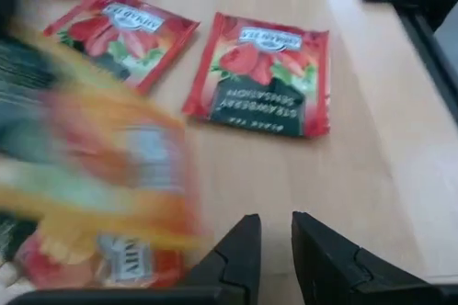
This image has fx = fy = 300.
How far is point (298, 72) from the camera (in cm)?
14.8
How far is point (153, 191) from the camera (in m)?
0.102
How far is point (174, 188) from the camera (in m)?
0.106
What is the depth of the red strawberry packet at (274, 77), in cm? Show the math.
True size ≈ 6.5 cm
Edge pixels: (199, 65), (328, 87)
Size in the image = √((328 − 199)² + (87 − 65)²) = 131 px
Depth = focal length × true size ÷ size in the image = 300 × 6.5 ÷ 131 = 14.9 cm
